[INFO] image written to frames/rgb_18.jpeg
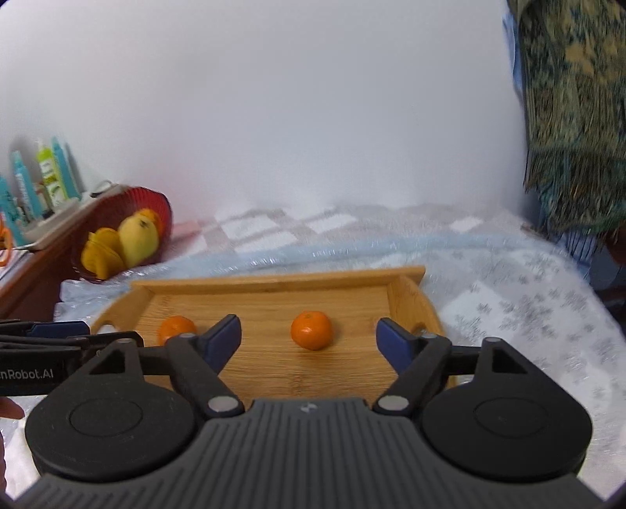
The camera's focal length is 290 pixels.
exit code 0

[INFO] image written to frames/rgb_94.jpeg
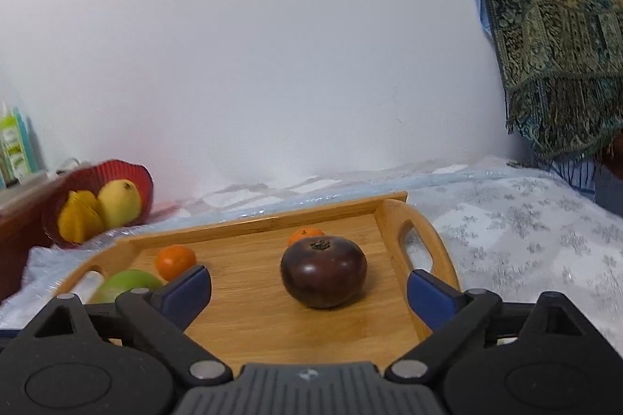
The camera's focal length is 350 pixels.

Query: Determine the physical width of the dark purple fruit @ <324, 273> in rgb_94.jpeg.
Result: Approximately 2.6 in.
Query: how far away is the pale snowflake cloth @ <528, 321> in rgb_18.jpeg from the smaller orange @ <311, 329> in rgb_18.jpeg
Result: Approximately 9.0 in.
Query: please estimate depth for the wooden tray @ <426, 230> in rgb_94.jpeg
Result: Approximately 10.7 in.
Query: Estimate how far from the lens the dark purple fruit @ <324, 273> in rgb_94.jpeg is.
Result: Approximately 9.3 in.
